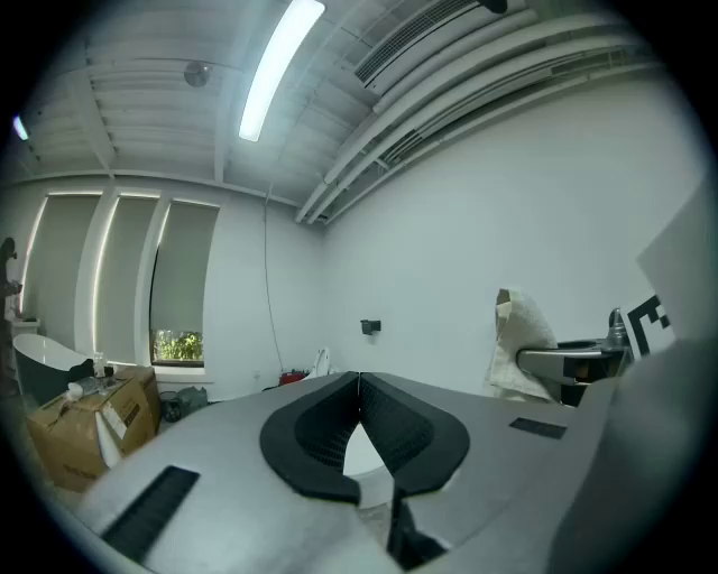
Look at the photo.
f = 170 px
The point at column 486, row 201 is how far from the camera (meters)?
approx. 0.9 m
I'm checking: the point at column 292, row 343 further than 3 m from the camera?
no
I need to know: is the point at column 477, row 168 nearer the camera than the point at column 303, row 299 is?
yes
Checking: how far is the point at column 307, row 335 from my camera right now (meters)?
approx. 2.3 m
depth of the point at column 349, row 342
(in meters)
approx. 1.9 m
How far away does the point at column 276, row 283 sit from the point where this was shot (meters)?
approx. 2.2 m
Estimate, in the real 3D scene, the distance from the point at column 276, row 283 to the point at column 477, row 168. (in meters)
approx. 2.5 m
